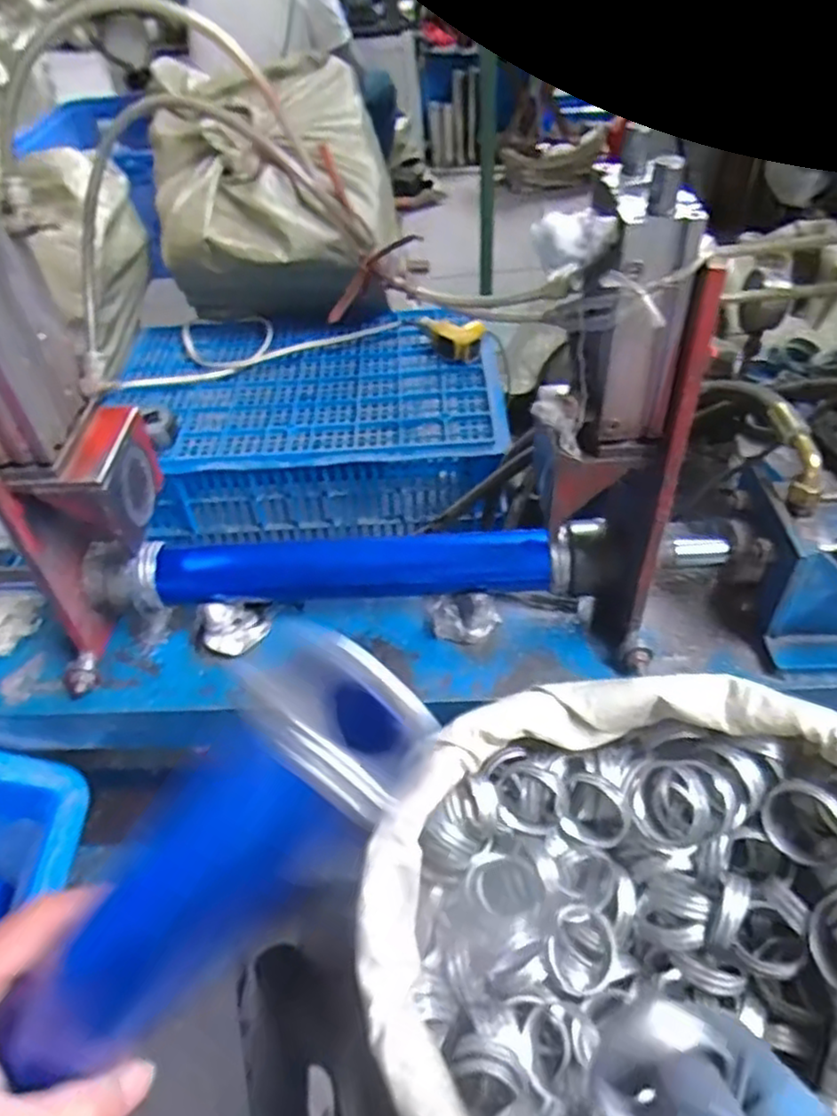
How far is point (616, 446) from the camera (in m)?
0.455
